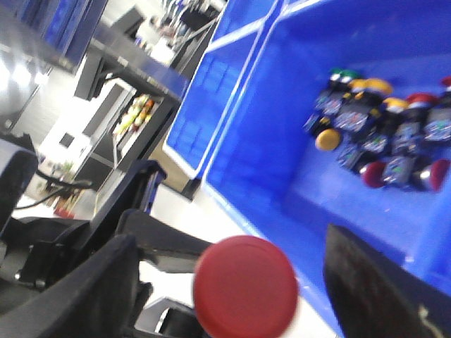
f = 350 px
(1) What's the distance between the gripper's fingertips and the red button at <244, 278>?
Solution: 1cm
